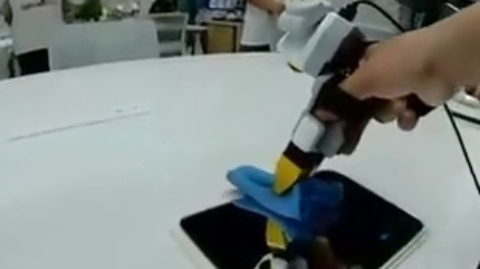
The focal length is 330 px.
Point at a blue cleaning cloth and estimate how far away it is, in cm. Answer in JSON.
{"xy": [307, 209], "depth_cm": 31.6}
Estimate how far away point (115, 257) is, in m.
0.286
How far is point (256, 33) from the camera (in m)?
1.759
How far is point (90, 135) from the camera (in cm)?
54.5
